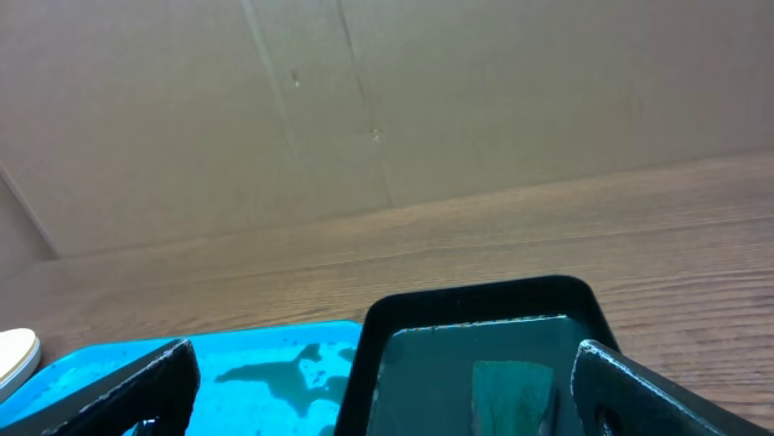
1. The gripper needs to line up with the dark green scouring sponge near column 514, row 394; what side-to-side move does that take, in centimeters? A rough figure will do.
right 8 centimeters
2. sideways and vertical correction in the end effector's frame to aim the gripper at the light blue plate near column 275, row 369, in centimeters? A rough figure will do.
left 10 centimeters, then down 22 centimeters
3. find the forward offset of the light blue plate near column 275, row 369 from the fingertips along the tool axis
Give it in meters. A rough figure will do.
approximately 0.21 meters
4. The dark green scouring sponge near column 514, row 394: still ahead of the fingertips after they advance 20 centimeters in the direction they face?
no
